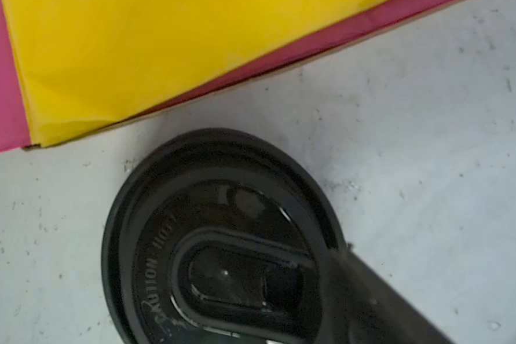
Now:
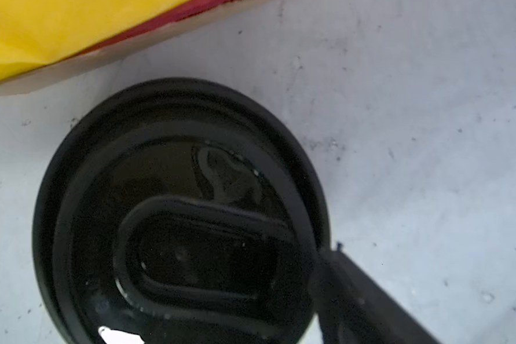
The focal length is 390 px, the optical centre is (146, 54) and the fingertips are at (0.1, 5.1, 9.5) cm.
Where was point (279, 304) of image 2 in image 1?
[305, 320]
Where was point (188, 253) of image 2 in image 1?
[229, 276]
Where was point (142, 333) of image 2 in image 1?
[195, 343]
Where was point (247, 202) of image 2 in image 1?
[275, 234]
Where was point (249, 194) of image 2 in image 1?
[276, 227]
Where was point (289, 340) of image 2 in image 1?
out of view
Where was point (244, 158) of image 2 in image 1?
[271, 197]
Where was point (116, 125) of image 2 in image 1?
[167, 169]
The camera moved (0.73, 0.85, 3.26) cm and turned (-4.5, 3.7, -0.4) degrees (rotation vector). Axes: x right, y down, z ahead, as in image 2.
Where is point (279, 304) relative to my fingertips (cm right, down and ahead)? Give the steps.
Same point in image 1: (305, 320)
Lens distortion: small, but non-square pixels can throw off triangulation
Depth ≈ 10.8 cm
Right of the camera ≈ 3.7 cm
Down from the camera ≈ 6.5 cm
From the fingertips = (right, down, depth) - fingertips = (3.7, 6.5, 10.8) - (0.1, 5.1, 9.5) = (3.6, 1.4, 1.3) cm
If I closed now, would that point be between the fingertips? no
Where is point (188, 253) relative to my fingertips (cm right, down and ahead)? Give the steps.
Same point in image 1: (229, 276)
Lens distortion: small, but non-square pixels can throw off triangulation
Depth ≈ 11.2 cm
Right of the camera ≈ 1.2 cm
Down from the camera ≈ 5.3 cm
From the fingertips = (right, down, depth) - fingertips = (1.2, 5.3, 11.2) - (0.1, 5.1, 9.5) = (1.1, 0.2, 1.7) cm
If I closed now, would that point be between the fingertips? maybe
